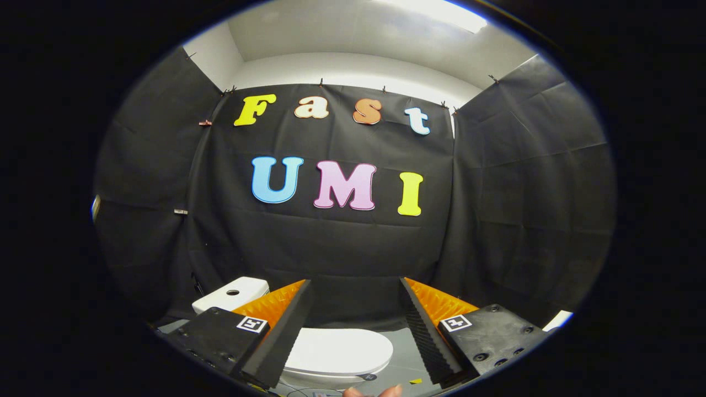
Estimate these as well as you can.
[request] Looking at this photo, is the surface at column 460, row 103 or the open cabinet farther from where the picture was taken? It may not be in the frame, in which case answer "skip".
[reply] skip
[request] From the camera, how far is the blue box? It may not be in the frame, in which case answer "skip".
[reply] skip
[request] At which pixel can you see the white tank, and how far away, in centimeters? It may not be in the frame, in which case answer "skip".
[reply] column 231, row 295, 41.7 centimeters
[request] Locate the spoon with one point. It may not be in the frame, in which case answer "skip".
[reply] skip
